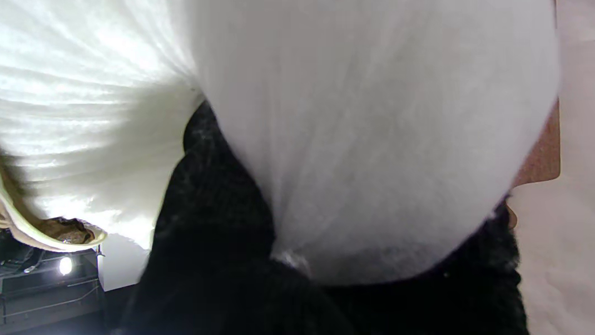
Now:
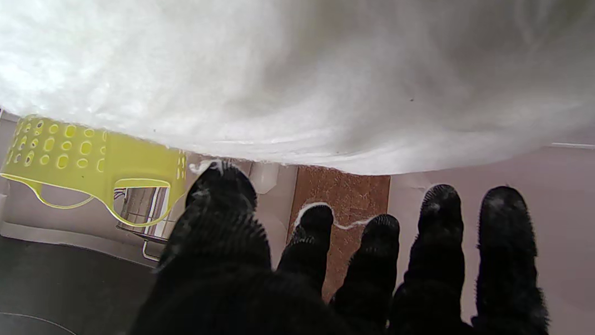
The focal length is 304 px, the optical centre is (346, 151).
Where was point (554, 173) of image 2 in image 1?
out of view
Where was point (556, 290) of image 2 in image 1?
out of view
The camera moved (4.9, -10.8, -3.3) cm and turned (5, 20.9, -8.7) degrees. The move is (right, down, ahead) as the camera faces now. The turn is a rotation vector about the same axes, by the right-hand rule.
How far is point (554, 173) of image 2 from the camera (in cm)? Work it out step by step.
Same point in image 1: out of view, so can't triangulate
Estimated depth: about 41.6 cm
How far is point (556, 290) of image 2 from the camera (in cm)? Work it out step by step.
Same point in image 1: out of view, so can't triangulate
Estimated depth: about 39.3 cm
